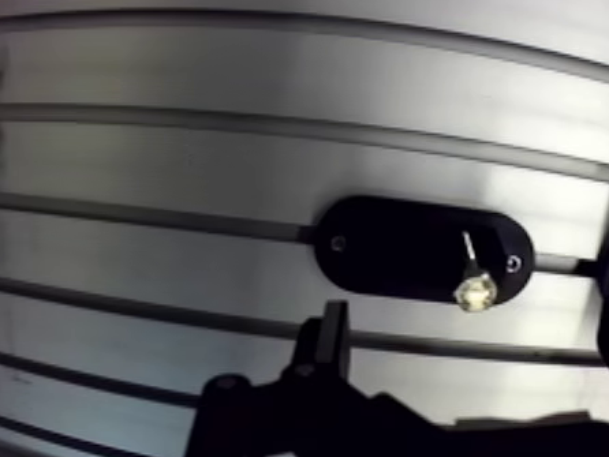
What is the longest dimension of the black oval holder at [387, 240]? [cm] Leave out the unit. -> 10.4
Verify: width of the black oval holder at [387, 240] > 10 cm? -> no
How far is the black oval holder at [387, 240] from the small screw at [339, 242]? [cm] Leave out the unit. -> 2.2
